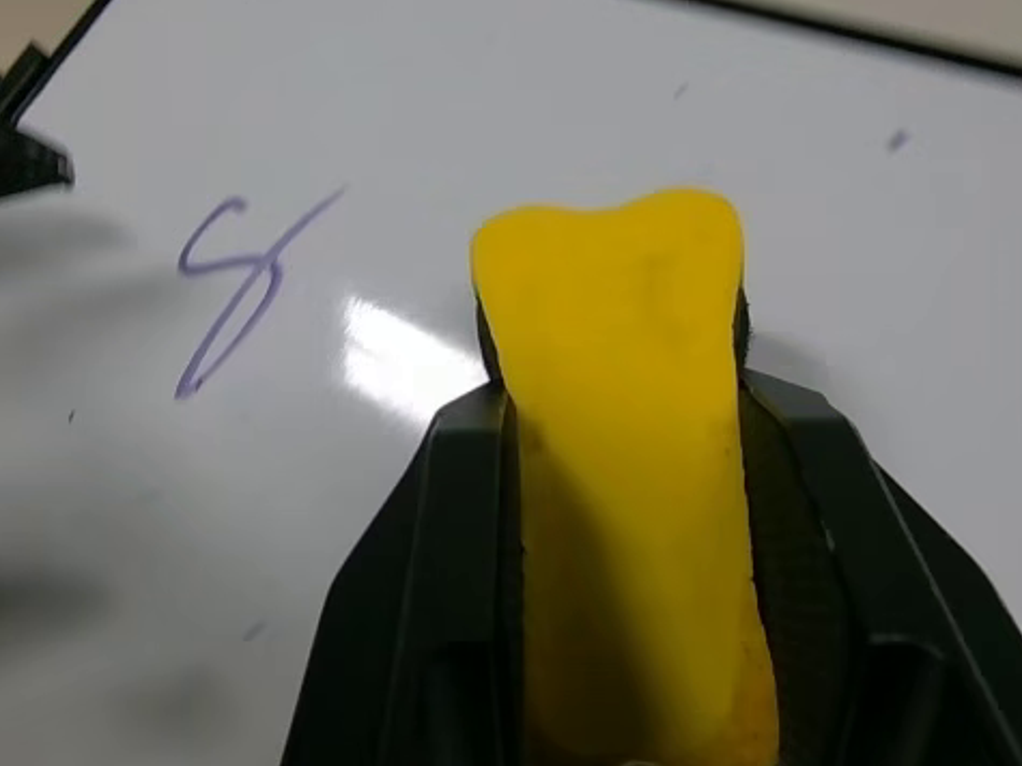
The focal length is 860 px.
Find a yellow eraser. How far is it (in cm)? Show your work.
Pixel: (609, 304)
Opposite edges: (604, 212), (645, 762)
Apparent size = √((645 - 604)² + (762 - 212)²) = 552 px
Actual size ≈ 6.3 cm
Depth = focal length · actual size / apparent size = 860 · 6.3 / 552 = 9.8 cm
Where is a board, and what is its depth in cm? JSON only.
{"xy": [151, 386], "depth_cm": 15.8}
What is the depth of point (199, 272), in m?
0.168
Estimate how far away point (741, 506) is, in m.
0.090
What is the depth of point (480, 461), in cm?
7.8
